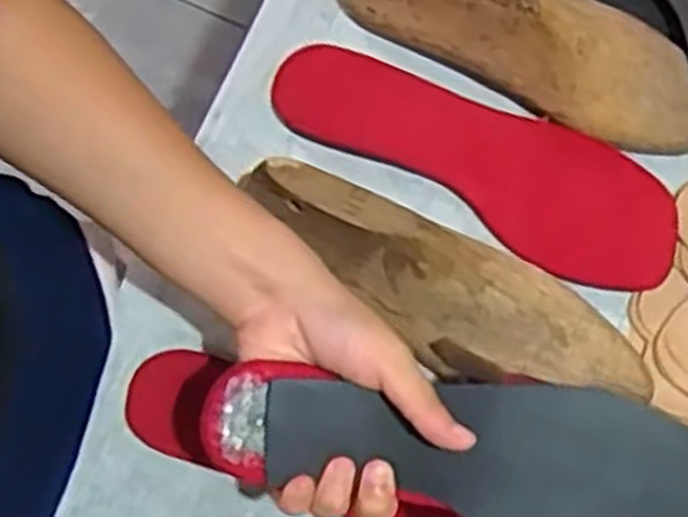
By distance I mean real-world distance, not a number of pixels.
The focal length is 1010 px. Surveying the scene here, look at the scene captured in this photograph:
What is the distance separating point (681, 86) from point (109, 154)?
32.5 centimetres

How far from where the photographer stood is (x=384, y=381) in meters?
0.437

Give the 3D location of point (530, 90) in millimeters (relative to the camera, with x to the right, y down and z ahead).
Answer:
(108, -97, 585)

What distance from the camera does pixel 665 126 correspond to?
1.913 ft

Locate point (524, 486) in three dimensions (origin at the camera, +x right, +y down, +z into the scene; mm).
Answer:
(79, 99, 438)

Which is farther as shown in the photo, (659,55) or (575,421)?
(659,55)

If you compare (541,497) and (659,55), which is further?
(659,55)

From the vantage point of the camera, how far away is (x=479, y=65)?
1.942 ft

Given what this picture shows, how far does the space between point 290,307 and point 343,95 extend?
0.179m

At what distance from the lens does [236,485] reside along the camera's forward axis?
0.552 m

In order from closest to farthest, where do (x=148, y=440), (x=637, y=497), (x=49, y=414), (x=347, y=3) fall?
(x=637, y=497) → (x=49, y=414) → (x=148, y=440) → (x=347, y=3)

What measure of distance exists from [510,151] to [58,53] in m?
0.260

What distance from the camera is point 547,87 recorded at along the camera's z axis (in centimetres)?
57.9

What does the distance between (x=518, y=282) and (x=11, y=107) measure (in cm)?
26.7

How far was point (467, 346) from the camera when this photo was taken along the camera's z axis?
542mm

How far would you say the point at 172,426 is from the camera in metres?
0.546

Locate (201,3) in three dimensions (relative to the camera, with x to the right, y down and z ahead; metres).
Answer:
(-0.207, -0.370, 1.484)

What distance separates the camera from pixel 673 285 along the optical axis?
22.73 inches

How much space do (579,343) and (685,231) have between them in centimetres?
10.3

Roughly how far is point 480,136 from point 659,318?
0.146m

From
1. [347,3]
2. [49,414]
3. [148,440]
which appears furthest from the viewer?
[347,3]

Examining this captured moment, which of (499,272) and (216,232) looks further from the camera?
(499,272)

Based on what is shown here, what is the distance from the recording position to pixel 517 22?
55.3cm
